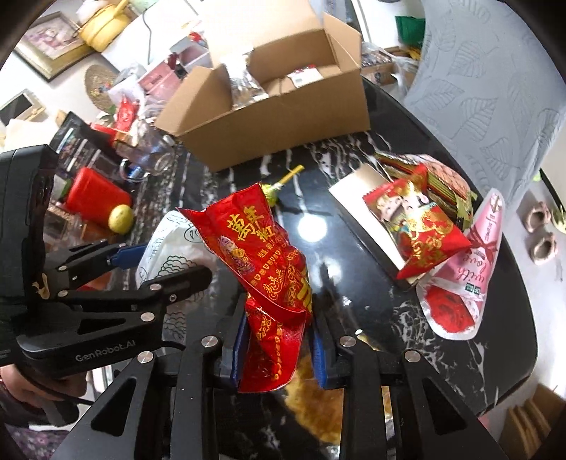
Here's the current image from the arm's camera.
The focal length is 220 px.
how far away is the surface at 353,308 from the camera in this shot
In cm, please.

16.6 cm

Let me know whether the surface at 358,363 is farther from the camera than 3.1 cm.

Yes

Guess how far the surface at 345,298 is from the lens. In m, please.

0.172 m

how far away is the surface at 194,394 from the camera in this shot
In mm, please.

49 mm

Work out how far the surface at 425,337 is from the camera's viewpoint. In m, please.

0.132 m

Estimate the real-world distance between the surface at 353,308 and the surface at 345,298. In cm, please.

1.1 cm

